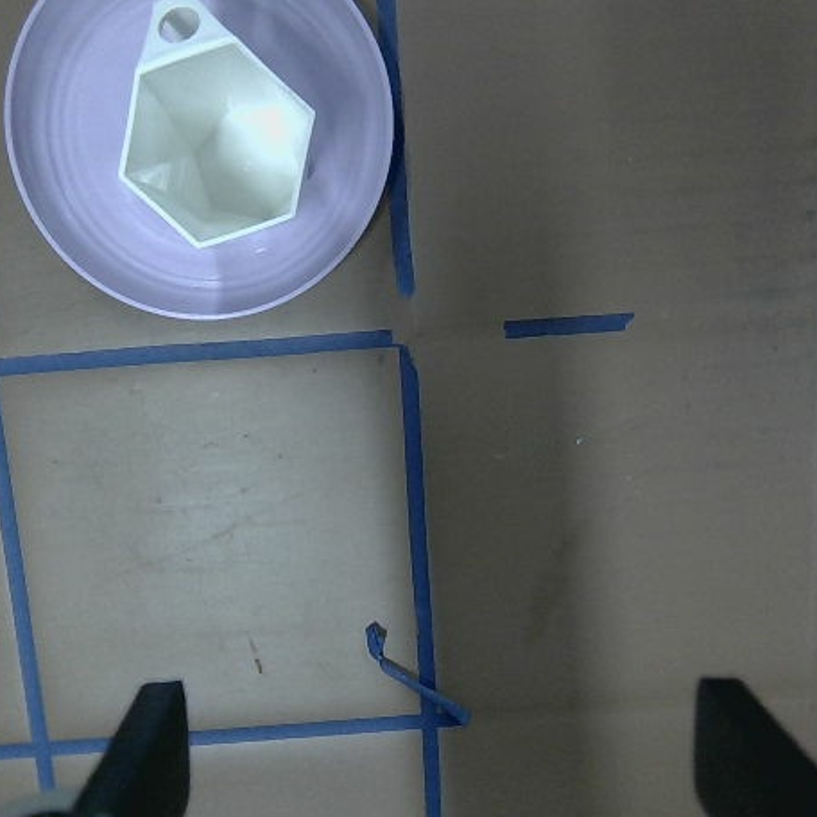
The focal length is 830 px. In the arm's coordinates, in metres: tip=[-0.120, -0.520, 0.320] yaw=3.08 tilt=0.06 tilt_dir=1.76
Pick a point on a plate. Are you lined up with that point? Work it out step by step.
Plate: pixel (291, 11)
Where the gripper would land: (393, 396)
Error right in the image ≈ -0.053 m
Error up in the image ≈ 0.208 m
Image right, in the arm's axes = (cos(yaw), sin(yaw)) = (cos(3.08), sin(3.08)) = (-0.998, 0.062)
Image up, in the arm's axes = (-sin(yaw), cos(yaw)) = (-0.062, -0.998)
Move = error right × image right + error up × image up = -0.053 × (-0.998, 0.062) + 0.208 × (-0.062, -0.998) = (0.040, -0.211) m
New position = tip + move = (-0.120, -0.520) + (0.040, -0.211) = (-0.080, -0.731) m
Length of the move = √(0.040² + (-0.211)²) = 0.215 m
Lined up (within 0.02 m)? 0.215 ≥ 0.02, so no
